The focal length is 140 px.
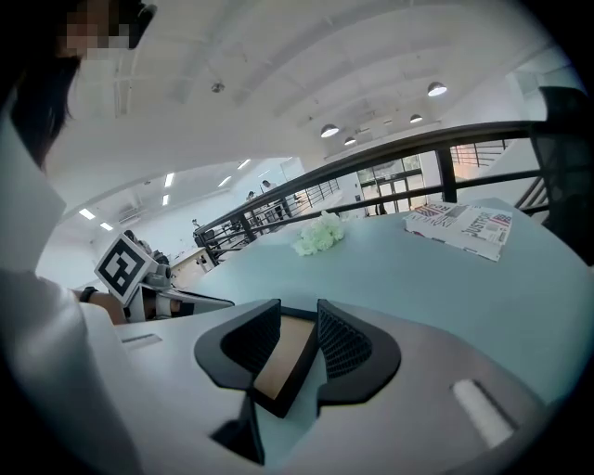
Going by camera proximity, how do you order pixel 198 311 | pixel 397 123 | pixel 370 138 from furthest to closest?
pixel 370 138
pixel 397 123
pixel 198 311

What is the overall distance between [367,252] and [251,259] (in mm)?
462

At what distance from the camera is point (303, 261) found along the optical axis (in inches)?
15.97

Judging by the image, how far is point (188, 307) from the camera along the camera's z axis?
0.138 m

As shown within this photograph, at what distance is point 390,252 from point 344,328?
284mm

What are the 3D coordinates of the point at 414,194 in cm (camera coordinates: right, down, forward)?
(51.6, -16.1, 49.9)

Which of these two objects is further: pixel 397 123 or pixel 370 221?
pixel 397 123

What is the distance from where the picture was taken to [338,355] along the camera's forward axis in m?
0.072

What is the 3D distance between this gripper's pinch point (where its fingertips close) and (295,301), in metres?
0.181

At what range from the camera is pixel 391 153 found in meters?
0.463

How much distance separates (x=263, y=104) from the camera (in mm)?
2871

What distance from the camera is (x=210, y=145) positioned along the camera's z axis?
96.94 inches

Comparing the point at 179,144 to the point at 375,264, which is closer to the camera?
the point at 375,264

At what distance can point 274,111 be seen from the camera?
329.6 cm

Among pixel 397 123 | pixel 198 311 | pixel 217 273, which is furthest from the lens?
pixel 397 123

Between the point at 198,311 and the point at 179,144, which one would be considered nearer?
the point at 198,311

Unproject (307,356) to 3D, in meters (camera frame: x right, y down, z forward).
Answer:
(0.014, 0.161, 0.143)

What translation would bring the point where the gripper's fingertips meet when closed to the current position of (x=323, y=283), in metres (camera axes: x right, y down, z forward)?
(0.064, 0.059, 0.179)

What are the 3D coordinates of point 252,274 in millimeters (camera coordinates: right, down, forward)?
(-148, 145, 450)

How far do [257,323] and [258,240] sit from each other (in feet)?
2.611

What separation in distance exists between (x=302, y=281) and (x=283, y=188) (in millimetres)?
621

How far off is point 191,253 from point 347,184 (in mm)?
6510

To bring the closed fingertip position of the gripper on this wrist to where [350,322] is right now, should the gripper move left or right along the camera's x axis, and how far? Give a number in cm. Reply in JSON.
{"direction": "right", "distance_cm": 3.7}

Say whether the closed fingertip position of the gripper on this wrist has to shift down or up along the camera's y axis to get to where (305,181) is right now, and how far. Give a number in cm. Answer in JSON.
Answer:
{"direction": "up", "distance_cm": 31.5}

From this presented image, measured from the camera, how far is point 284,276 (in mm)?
370

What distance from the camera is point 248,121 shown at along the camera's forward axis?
294.4 centimetres

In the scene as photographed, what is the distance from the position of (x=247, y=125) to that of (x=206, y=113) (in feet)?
3.641
